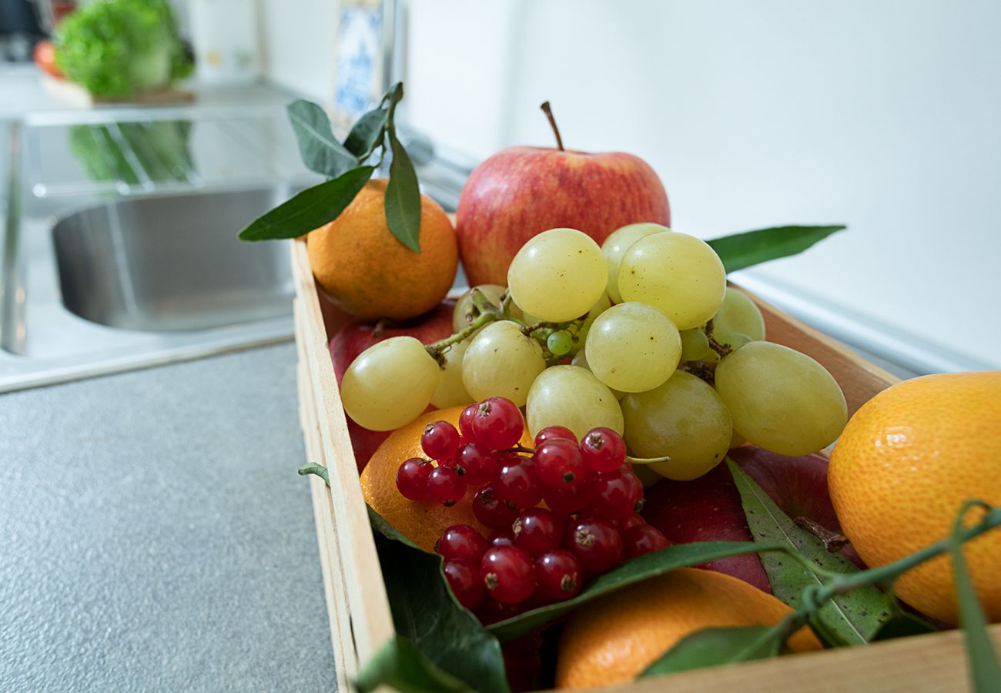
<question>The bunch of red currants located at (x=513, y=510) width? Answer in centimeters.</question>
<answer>Around 6 centimeters</answer>
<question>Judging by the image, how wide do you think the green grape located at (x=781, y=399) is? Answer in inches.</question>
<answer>Around 1 inch</answer>
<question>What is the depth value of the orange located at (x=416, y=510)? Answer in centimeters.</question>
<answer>Around 20 centimeters</answer>
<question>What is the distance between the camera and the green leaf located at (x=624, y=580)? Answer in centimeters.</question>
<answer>Around 16 centimeters</answer>
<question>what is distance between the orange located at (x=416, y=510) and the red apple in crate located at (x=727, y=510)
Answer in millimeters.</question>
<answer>Around 75 millimeters</answer>
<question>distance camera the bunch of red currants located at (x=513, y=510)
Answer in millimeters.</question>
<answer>Around 189 millimeters</answer>
